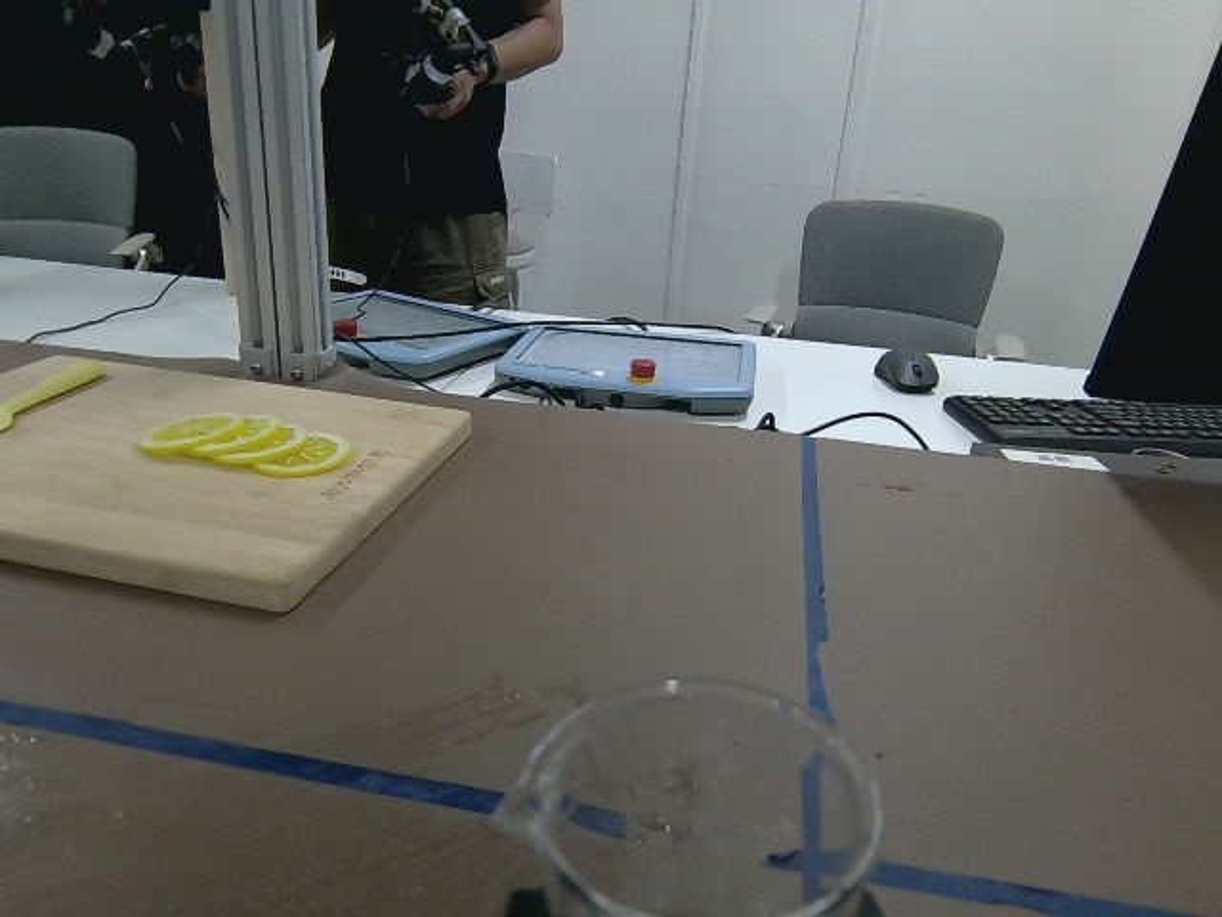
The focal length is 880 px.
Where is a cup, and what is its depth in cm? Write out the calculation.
Pixel: (684, 797)
Edges: (505, 797), (877, 797)
Apparent size = 877 - 505 = 372 px
Physical size ≈ 13.0 cm
Depth = focal length · physical size / apparent size = 880 · 13.0 / 372 = 30.8 cm
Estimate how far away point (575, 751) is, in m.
0.33
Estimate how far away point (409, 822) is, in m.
0.29
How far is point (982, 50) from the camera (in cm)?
220.1
